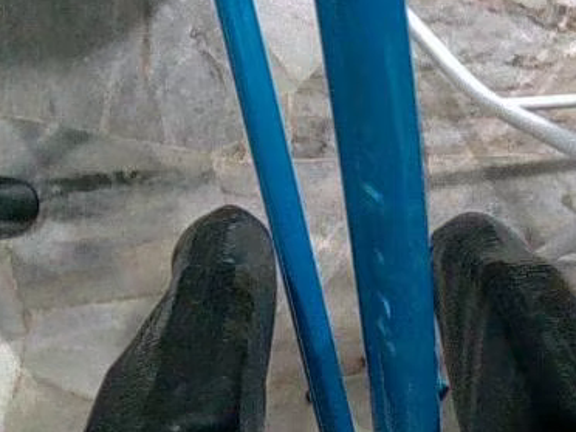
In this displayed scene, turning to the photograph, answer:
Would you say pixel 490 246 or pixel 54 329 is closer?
pixel 490 246

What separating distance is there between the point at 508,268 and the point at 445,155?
2.936 ft

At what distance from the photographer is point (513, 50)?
38.66 inches

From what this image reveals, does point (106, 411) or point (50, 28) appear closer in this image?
point (106, 411)

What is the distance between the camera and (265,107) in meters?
0.135

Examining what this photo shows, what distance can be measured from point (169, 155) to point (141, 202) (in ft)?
0.225

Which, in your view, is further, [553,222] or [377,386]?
[553,222]

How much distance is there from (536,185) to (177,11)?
60.9 cm

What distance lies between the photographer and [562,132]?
27.35 inches

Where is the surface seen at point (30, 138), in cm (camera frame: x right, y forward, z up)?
(-30.3, 75.4, 9.1)

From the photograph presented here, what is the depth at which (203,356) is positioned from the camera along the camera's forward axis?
6.5 cm

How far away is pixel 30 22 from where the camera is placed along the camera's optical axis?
75.4cm

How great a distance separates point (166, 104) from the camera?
31.68 inches

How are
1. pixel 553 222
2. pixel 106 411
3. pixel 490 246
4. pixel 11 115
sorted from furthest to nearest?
1. pixel 553 222
2. pixel 11 115
3. pixel 490 246
4. pixel 106 411

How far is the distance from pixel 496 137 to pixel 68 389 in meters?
0.710

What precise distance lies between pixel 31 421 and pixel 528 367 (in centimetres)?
81.0

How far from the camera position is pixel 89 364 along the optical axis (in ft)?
2.560

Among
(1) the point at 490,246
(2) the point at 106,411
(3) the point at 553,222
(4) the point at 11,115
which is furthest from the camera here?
(3) the point at 553,222

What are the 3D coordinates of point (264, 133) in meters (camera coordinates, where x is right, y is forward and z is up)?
(-0.005, 0.133, 0.017)

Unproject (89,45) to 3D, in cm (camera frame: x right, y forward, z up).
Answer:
(-24.0, 77.5, 20.6)

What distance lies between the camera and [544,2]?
99.8 centimetres

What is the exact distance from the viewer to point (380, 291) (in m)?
0.072
